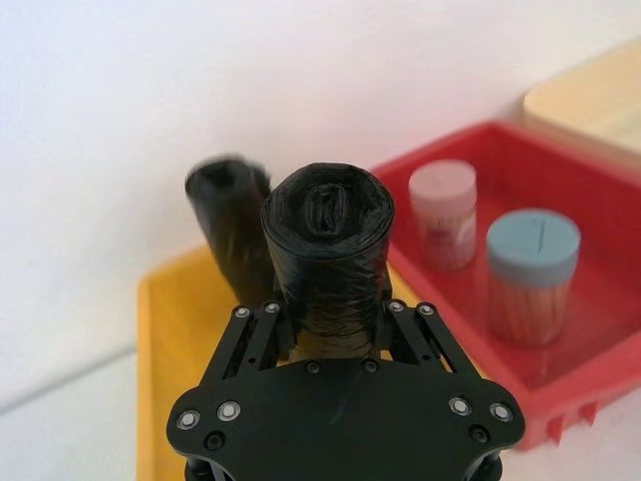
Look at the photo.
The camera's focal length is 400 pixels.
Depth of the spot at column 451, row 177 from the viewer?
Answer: Approx. 30.9 centimeters
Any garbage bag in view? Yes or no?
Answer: Yes
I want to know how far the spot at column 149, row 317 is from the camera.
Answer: Approx. 30.8 centimeters
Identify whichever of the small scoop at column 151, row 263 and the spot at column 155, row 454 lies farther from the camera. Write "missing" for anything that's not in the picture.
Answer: missing
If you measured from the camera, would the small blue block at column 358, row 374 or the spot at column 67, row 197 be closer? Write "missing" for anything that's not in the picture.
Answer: missing
